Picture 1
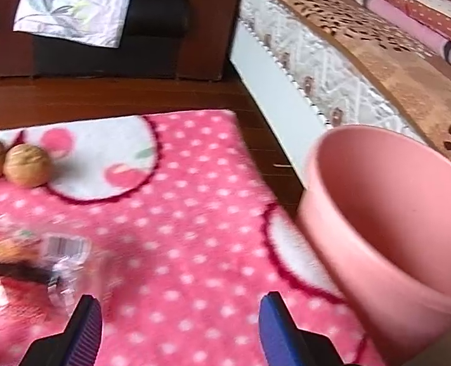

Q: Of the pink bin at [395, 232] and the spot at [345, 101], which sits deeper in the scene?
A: The spot at [345, 101].
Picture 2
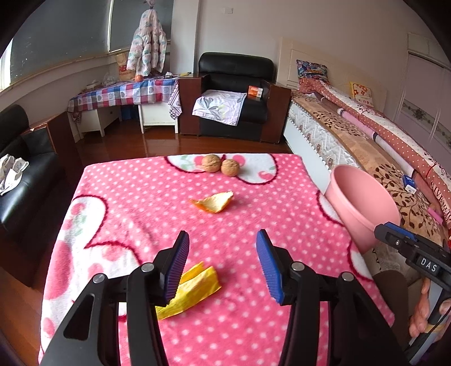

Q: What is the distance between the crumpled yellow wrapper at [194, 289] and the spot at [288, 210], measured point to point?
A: Around 8.1 in.
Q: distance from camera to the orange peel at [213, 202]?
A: Around 11.2 in.
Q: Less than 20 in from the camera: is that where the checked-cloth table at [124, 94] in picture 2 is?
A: No.
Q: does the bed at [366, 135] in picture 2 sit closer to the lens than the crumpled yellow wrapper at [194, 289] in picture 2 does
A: No.
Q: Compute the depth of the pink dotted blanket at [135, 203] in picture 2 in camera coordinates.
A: Around 10.6 in.
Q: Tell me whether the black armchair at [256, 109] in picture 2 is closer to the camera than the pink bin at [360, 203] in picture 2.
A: No.
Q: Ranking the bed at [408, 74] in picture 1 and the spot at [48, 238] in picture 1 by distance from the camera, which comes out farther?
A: The bed at [408, 74] in picture 1.
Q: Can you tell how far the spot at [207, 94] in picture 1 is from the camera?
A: Around 57.8 in.
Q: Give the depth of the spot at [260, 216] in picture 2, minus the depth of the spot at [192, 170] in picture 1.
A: -1.8 in.
